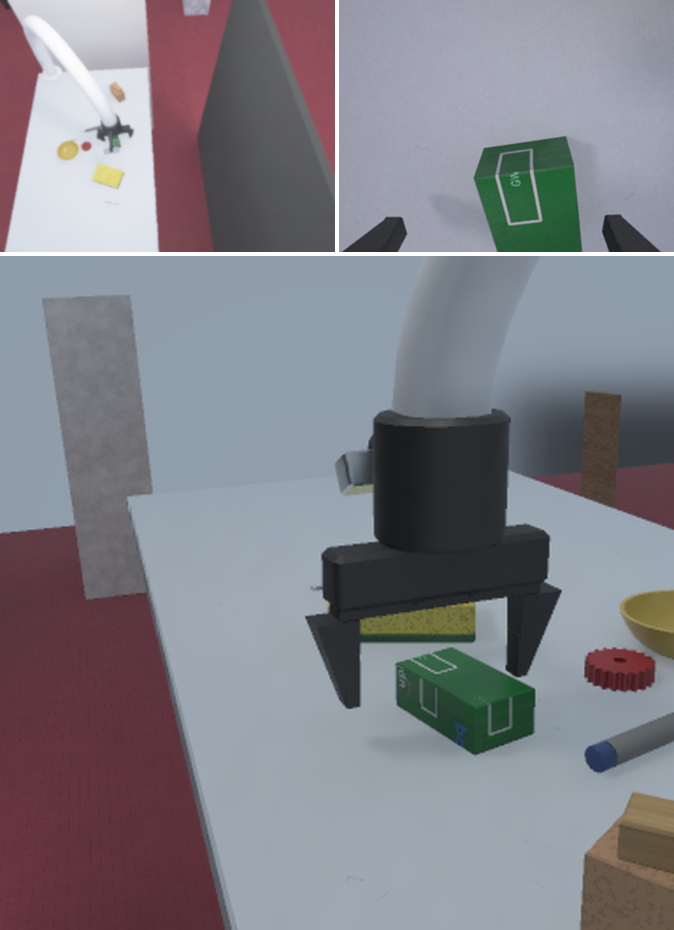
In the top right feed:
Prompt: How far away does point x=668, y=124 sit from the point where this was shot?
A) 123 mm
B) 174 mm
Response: A

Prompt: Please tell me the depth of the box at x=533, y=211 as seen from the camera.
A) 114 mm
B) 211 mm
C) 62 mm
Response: A

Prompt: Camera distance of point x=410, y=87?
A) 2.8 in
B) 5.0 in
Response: B

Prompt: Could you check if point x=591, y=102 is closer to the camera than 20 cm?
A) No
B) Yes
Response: B

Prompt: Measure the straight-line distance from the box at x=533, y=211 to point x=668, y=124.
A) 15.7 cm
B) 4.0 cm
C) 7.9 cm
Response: C

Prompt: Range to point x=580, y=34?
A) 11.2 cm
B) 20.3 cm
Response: A

